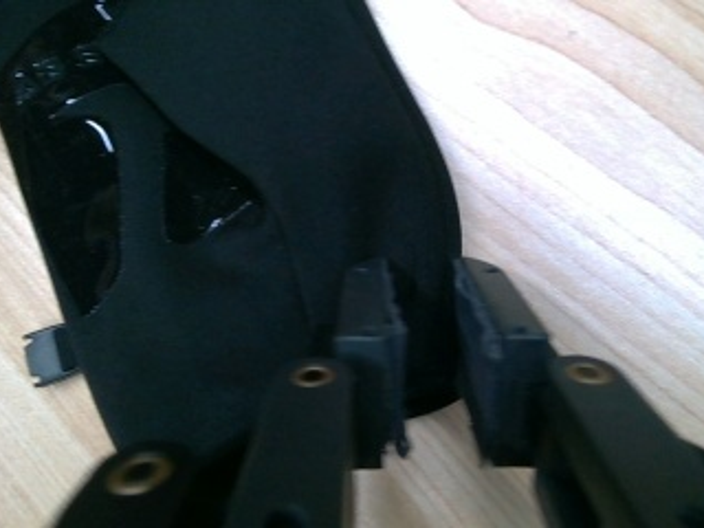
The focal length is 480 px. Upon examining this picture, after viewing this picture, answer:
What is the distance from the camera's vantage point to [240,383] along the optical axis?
88mm

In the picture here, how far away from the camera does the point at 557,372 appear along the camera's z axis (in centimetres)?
6.3

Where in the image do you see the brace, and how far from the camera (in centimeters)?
(245, 199), 9.2 centimeters

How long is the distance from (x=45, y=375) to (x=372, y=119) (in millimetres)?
102

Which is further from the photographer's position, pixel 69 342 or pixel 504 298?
pixel 69 342

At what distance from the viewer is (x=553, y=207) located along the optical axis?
0.363 ft

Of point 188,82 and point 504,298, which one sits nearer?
point 504,298

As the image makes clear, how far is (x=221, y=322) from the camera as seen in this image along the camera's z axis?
0.294 ft

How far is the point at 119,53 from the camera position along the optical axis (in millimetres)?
101

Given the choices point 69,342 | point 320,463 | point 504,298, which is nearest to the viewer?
point 320,463

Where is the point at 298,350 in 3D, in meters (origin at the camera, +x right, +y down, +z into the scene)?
(-0.010, 0.016, 0.089)

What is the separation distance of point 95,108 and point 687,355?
0.137 m

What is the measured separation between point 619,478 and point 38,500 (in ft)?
0.431

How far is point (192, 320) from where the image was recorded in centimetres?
9.0

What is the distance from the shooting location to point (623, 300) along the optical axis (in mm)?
105

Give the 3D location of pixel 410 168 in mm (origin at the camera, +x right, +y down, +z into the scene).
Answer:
(11, -18, 91)

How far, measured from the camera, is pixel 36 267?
0.423 ft

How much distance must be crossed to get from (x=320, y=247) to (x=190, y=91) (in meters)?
0.041
